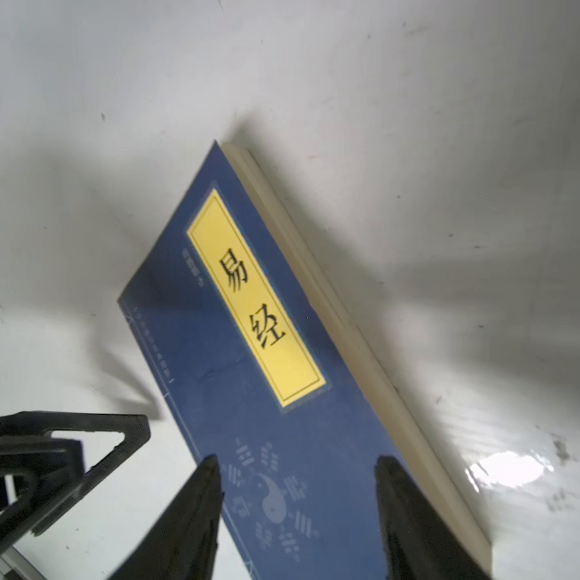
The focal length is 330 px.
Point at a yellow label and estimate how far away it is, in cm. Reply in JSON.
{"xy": [264, 323], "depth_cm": 14.3}
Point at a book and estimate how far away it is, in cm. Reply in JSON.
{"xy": [280, 395], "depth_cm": 14.4}
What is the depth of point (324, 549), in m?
0.145
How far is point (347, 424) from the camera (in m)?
0.129
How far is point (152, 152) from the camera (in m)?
0.183
